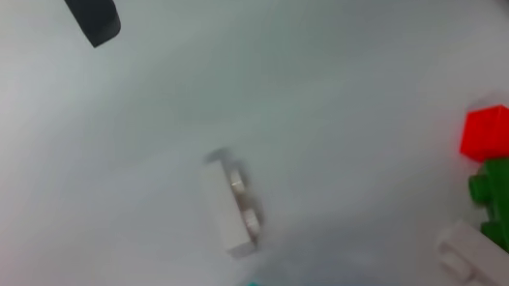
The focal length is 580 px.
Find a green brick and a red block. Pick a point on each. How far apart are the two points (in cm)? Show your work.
Green brick: at (488, 186), depth ≈ 19.6 cm
Red block: at (486, 128), depth ≈ 20.1 cm
Difference in the image plane ≈ 1.9 cm
Depth difference = 20.1 − 19.6 = 0.5 cm
Straight-line distance = √(difference in the image plane² + depth difference²) = √(1.9² + 0.5²) = 2.0 cm
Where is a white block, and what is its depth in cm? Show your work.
Location: (236, 240)
Opposite edges: (207, 163), (243, 254)
Apparent span = √((243 − 207)² + (254 − 163)²) = 98 px
Actual span ≈ 3.5 cm
Distance from the camera = focal length × actual span ÷ apparent span = 580 × 3.5 ÷ 98 = 20.7 cm
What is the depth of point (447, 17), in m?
0.234
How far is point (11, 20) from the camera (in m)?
0.285
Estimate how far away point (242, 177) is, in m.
0.226
